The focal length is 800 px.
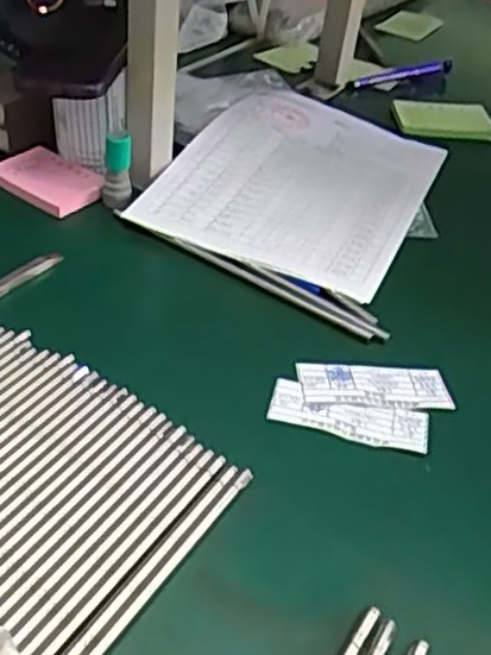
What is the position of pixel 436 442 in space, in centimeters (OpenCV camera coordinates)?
(11.6, 7.1, 51.2)

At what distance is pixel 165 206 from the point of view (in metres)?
0.674

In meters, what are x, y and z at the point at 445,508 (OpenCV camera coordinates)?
(0.111, 0.102, 0.471)

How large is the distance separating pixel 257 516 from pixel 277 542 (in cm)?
2.0

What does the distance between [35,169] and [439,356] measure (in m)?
0.385

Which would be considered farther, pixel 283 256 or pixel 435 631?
pixel 283 256

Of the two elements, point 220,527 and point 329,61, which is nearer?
point 220,527

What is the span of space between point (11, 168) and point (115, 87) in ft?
0.413

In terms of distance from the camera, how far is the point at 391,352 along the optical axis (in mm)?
574

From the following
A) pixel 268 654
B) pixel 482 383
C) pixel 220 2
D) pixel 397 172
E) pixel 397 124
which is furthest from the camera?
pixel 220 2

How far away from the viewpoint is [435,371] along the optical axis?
1.852 feet

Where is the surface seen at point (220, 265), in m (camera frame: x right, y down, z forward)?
(-0.020, -0.048, 0.627)

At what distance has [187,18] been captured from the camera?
953 mm

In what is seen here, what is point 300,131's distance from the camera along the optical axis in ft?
2.639

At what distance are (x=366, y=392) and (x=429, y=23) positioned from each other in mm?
723

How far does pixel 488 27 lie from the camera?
1118mm

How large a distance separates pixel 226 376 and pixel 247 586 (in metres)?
0.157

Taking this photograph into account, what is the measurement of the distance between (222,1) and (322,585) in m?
0.827

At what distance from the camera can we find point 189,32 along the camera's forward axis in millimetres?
970

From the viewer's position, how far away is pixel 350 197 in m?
0.724

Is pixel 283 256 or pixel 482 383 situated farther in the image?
pixel 283 256

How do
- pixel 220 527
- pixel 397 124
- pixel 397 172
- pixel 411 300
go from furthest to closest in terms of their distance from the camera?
pixel 397 124, pixel 397 172, pixel 411 300, pixel 220 527

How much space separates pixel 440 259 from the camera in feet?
2.241
